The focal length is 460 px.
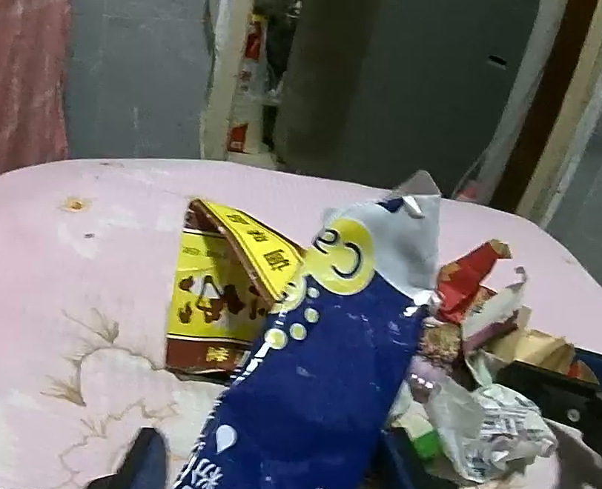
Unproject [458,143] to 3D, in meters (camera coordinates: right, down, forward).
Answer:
(0.448, -0.300, 1.228)

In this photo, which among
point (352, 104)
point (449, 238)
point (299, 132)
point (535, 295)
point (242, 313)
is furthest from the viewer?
point (299, 132)

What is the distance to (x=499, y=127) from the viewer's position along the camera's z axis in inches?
47.73

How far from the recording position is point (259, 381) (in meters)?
0.105

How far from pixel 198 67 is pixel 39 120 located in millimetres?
270

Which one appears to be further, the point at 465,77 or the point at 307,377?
the point at 465,77

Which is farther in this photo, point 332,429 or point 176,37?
point 176,37

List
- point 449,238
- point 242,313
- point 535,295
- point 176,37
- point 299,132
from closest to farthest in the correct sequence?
point 242,313 < point 535,295 < point 449,238 < point 176,37 < point 299,132

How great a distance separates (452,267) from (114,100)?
1.818 feet

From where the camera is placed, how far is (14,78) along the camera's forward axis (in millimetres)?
317

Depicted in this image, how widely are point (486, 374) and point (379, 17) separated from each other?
1.002 m

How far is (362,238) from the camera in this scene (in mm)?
130

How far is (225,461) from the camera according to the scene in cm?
9.0

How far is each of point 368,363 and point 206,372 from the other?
61mm

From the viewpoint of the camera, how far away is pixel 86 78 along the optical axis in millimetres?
564

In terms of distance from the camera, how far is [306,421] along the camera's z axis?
100 mm

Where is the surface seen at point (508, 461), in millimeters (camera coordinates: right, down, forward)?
(75, 72, 134)

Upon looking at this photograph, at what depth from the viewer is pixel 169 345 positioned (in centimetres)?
14.2

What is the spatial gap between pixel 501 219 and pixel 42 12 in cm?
46.0

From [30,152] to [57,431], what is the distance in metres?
0.377

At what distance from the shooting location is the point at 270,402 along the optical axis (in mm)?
102

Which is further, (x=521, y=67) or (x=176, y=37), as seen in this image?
(x=521, y=67)

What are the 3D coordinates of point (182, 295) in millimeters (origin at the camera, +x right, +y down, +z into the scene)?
(-38, 16, 143)
